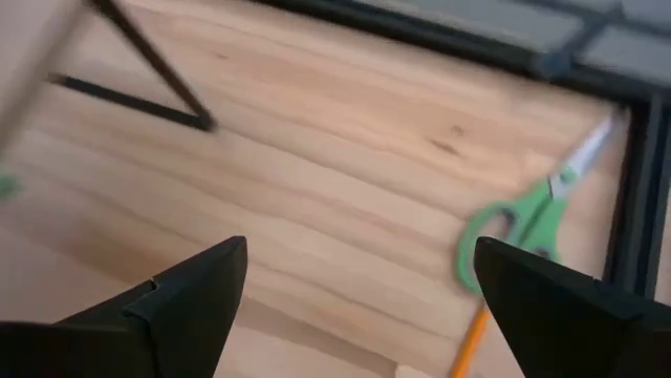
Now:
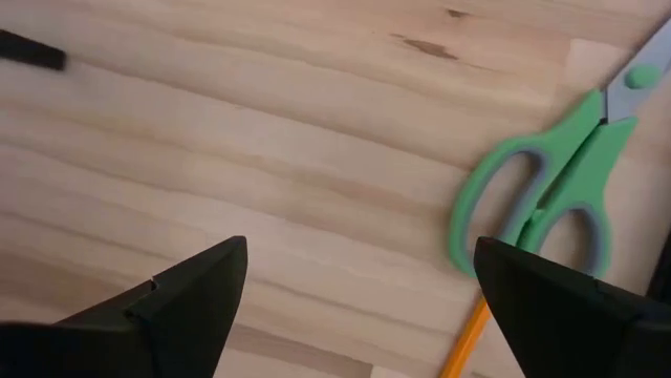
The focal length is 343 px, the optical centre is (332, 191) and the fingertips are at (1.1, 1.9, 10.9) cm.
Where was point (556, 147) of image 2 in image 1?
[523, 210]
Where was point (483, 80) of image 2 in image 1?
[476, 168]
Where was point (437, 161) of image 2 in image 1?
[447, 213]
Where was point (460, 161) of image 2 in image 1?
[462, 215]
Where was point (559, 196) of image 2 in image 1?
[528, 243]
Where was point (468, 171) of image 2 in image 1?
[467, 223]
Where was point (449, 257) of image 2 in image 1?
[456, 279]
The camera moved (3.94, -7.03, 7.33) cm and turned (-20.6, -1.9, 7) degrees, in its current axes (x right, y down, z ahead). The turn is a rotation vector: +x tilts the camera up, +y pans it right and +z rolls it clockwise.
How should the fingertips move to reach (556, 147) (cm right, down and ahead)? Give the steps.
In image 1: (523, 210)
Lens distortion: small
Corrected for the turn = (523, 210) rotated by (20.6, 1.9, -7) degrees = (543, 56)
Shift in y = 56 - 147 = -91 px
Pixels from centre = 56 - 191 = -135 px
Depth = (focal length × move down - pixels from centre × move ahead) / shift = (343 × (-7.03) - (-135) × 7.33) / (-91) = (-2411.29 - (-989.55)) / (-91) = -1421.74 / (-91) = 15.6 cm
Right of the camera = (x - centre x) × depth / focal length = (556 - 332) × 15.6 / 343 = 10.2 cm
Down from the camera = (y - centre y) × depth / focal length = (147 - 191) × 15.6 / 343 = -2.0 cm
From the fingertips = (right, down, depth) - fingertips = (10.2, -2.0, 15.6) - (1.1, 1.9, 10.9) = (9.1, -3.9, 4.7) cm
Between the fingers? no
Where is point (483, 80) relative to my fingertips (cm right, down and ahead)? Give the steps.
In image 1: (476, 168)
Lens distortion: small
Corrected for the turn = (476, 168) rotated by (20.6, 1.9, -7) degrees = (493, 13)
Shift in y = 13 - 80 = -67 px
Pixels from centre = 13 - 191 = -178 px
Depth = (focal length × move down - pixels from centre × move ahead) / shift = (343 × (-7.03) - (-178) × 7.33) / (-67) = (-2411.29 - (-1304.74)) / (-67) = -1106.55 / (-67) = 16.5 cm
Right of the camera = (x - centre x) × depth / focal length = (483 - 332) × 16.5 / 343 = 7.3 cm
Down from the camera = (y - centre y) × depth / focal length = (80 - 191) × 16.5 / 343 = -5.3 cm
From the fingertips = (right, down, depth) - fingertips = (7.3, -5.3, 16.5) - (1.1, 1.9, 10.9) = (6.2, -7.2, 5.6) cm
Between the fingers? no
